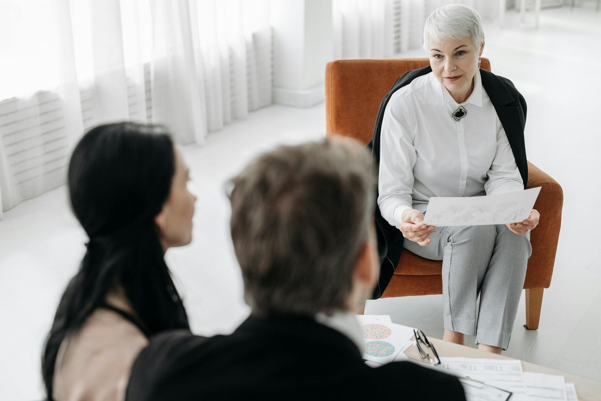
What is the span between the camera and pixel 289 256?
70 centimetres

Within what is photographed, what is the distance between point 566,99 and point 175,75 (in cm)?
293

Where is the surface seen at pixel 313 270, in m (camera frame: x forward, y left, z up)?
(0.71, -0.01, -0.08)

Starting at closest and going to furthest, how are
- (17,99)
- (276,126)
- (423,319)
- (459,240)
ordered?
(459,240), (423,319), (17,99), (276,126)

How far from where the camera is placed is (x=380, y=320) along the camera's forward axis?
5.21 ft

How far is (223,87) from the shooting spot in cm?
435

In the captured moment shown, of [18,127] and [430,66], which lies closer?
[430,66]

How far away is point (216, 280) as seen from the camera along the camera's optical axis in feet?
8.41

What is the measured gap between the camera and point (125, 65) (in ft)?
12.0

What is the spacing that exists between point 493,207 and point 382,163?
1.35 ft

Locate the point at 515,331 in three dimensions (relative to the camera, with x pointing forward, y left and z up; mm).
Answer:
(2188, -754, -459)

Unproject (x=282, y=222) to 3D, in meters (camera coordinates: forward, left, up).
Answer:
(0.69, 0.02, -0.02)

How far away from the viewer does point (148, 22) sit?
370cm

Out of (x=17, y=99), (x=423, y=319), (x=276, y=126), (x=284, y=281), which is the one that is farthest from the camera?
(x=276, y=126)

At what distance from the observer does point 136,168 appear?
3.29 feet

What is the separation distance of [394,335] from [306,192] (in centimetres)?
93

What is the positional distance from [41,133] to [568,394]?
2.86m

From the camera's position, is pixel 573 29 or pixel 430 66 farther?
pixel 573 29

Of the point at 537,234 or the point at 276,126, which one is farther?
the point at 276,126

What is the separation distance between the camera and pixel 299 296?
0.73 metres

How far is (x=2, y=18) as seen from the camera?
3.00 m

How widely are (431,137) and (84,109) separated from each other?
2.28m

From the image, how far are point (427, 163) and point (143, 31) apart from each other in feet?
7.96
